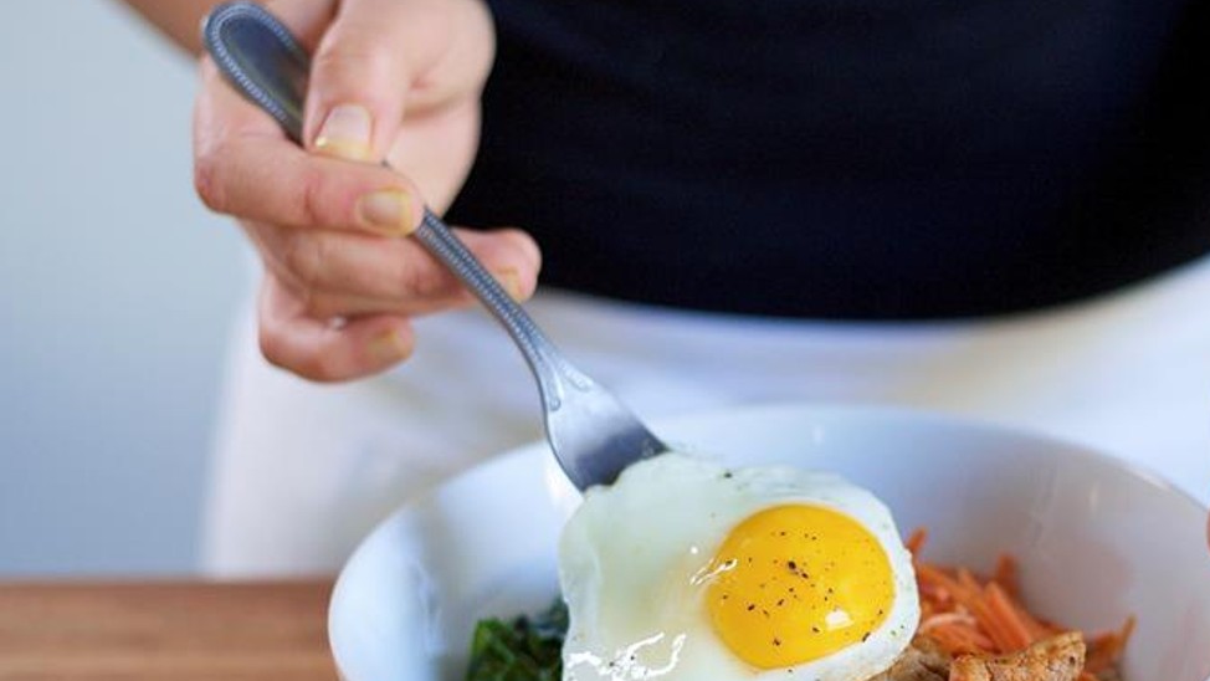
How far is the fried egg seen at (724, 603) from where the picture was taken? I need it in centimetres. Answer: about 65.1 centimeters
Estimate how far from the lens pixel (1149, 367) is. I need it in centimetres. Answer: about 93.7 centimeters
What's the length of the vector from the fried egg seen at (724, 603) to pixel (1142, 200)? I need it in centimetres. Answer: about 33.4 centimeters
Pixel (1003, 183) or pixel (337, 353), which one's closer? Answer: pixel (337, 353)
